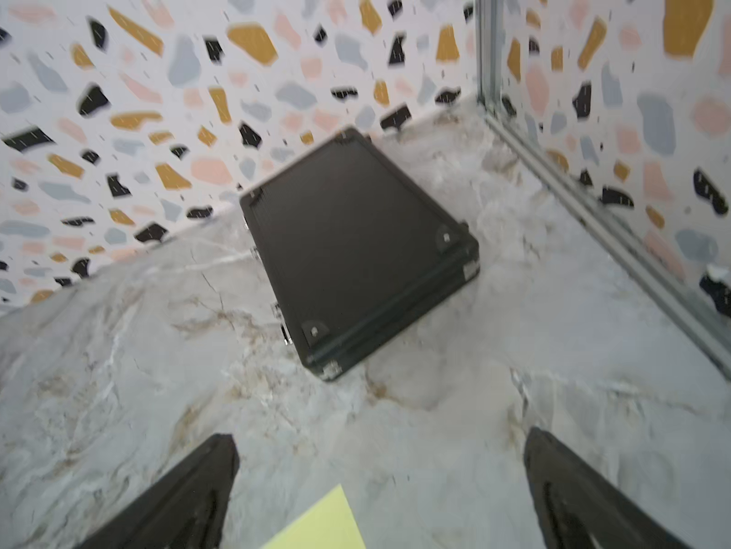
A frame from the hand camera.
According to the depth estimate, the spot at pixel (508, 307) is 31.5 cm from the camera.
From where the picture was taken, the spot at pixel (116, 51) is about 39.9 cm away.
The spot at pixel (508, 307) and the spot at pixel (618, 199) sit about 20.8 cm from each other.
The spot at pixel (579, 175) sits 41.6 cm from the camera.
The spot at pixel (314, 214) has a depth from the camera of 39.3 cm.
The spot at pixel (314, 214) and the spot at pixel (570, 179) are 36.8 cm apart.
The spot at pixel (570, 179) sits 42.7 cm from the camera.
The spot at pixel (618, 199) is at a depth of 36.3 cm.
